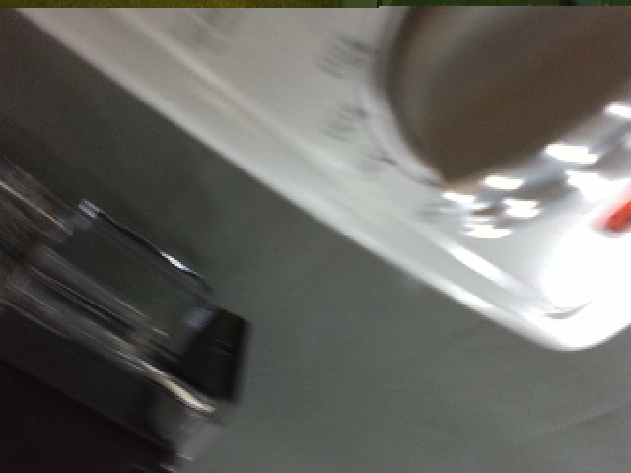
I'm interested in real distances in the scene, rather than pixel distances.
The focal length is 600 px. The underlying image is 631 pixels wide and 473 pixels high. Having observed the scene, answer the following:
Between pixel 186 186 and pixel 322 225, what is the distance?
0.12m

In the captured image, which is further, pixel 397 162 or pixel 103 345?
pixel 103 345

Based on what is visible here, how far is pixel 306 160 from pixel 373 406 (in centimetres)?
58.1

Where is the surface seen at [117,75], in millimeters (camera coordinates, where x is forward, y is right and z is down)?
(85, -29, -22)

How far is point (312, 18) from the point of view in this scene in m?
0.08

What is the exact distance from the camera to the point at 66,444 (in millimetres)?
435

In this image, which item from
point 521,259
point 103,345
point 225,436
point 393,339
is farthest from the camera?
point 225,436

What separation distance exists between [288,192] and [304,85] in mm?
19

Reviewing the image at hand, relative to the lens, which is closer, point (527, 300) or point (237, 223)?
point (527, 300)

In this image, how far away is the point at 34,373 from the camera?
17.53 inches

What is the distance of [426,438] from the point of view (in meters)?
0.65

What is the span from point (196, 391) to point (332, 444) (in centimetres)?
27.9

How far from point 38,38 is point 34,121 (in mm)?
71

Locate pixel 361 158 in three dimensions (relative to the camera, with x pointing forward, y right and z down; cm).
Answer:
(9.4, 0.6, -1.2)

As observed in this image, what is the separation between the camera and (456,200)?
0.334ft

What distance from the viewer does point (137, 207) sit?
53.3cm

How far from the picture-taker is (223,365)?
485 mm

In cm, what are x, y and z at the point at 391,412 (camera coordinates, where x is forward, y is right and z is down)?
(63.9, 7.0, 18.9)

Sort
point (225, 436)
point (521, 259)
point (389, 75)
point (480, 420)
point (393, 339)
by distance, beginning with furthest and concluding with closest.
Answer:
point (225, 436) > point (480, 420) > point (393, 339) > point (521, 259) > point (389, 75)

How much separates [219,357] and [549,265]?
40.5 cm

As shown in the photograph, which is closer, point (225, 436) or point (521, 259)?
point (521, 259)

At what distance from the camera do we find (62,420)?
443 mm

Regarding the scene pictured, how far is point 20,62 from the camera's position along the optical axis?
0.47 m
